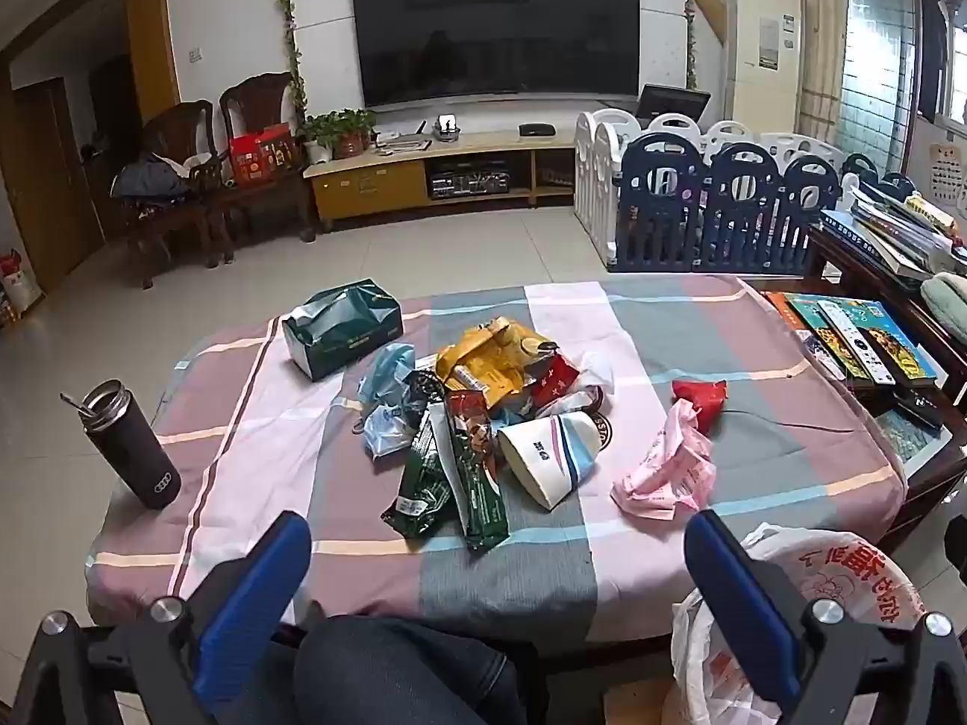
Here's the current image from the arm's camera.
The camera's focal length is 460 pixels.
Q: With respect to the picture, does the white paper cup head down or up to reach the green tissue box @ (346,322)?
A: up
Q: Is a gripper opening of 5.5 cm too small to fit around the white paper cup? (Y/N)
A: Y
Q: In relation to the green tissue box @ (346,322), is the white paper cup right or left in the image?
A: right
Q: Centring the black tumbler horizontally in the frame: does it need to travel right or left?
A: right
Q: How does the black tumbler compare with the green tissue box @ (346,322) in distance from the camera? Answer closer or farther.
A: closer
